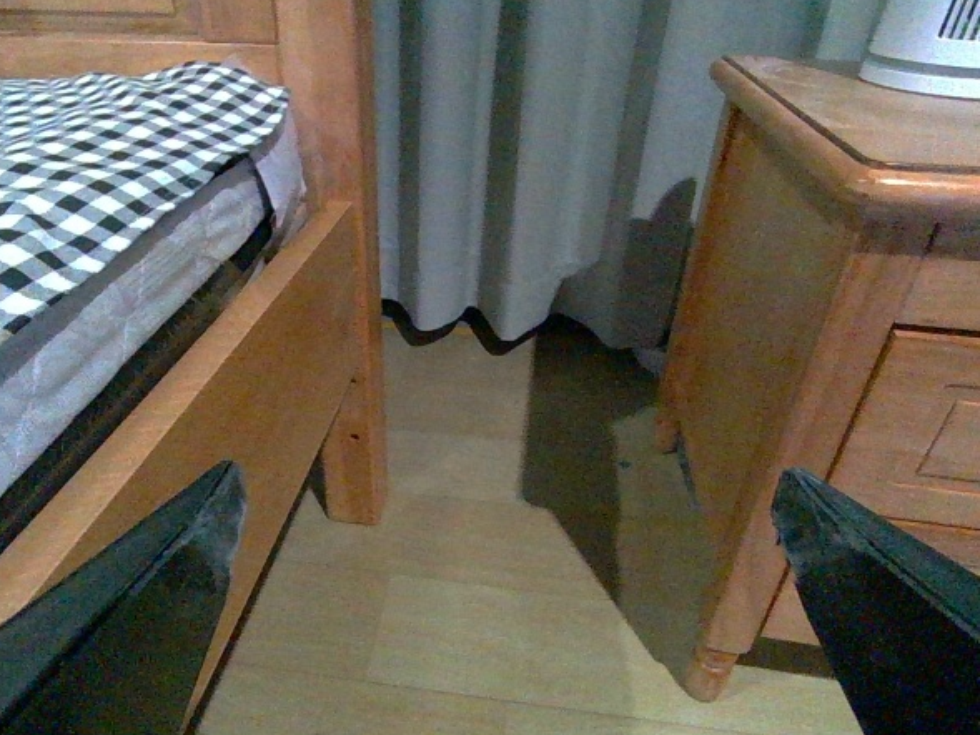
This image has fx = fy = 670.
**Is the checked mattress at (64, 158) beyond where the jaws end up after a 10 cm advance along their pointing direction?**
yes

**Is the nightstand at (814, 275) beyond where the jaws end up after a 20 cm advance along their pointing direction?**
yes

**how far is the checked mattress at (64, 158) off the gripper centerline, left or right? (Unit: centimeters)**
My estimate is 19.5 cm to the left.

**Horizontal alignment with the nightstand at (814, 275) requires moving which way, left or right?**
Easy: right.

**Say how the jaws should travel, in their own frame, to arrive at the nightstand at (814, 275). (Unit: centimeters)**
Go 22.3 cm to the right, 9.7 cm down and 30.5 cm forward.

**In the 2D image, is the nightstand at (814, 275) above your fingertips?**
Yes.

